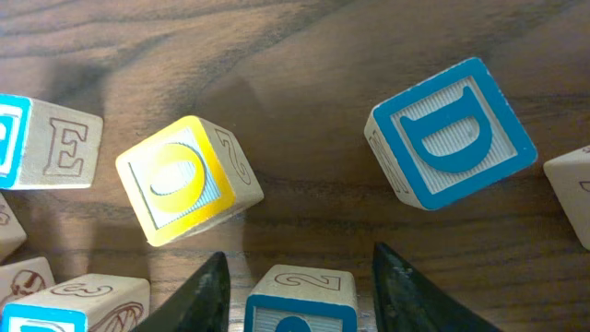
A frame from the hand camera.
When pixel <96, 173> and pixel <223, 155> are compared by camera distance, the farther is pixel <96, 173>.
